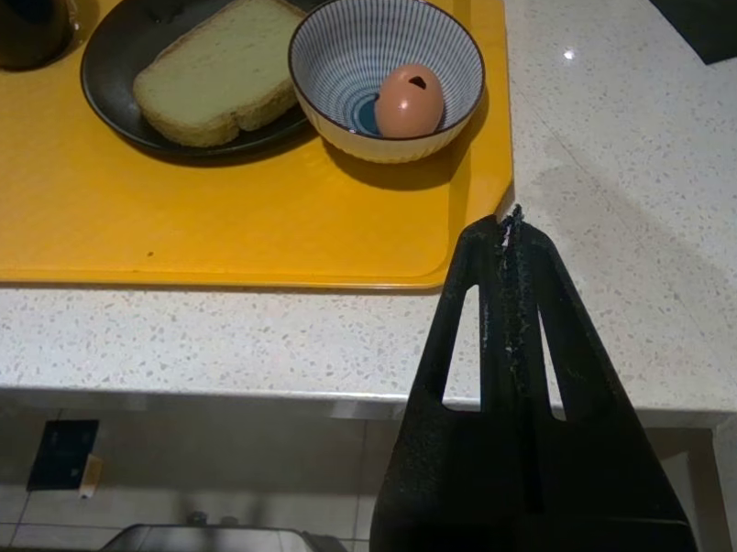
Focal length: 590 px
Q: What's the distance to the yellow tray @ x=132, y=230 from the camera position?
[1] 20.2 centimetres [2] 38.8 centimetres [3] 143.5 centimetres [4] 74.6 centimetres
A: 2
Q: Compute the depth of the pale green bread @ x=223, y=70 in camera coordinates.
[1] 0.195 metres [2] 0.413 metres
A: 2
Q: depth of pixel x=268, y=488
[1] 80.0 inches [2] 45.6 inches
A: 2
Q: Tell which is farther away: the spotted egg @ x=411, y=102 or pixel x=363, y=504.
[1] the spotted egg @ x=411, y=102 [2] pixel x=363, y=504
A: 2
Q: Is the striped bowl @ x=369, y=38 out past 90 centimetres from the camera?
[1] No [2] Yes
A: 1
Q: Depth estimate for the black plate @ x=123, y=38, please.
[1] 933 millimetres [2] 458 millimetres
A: 2
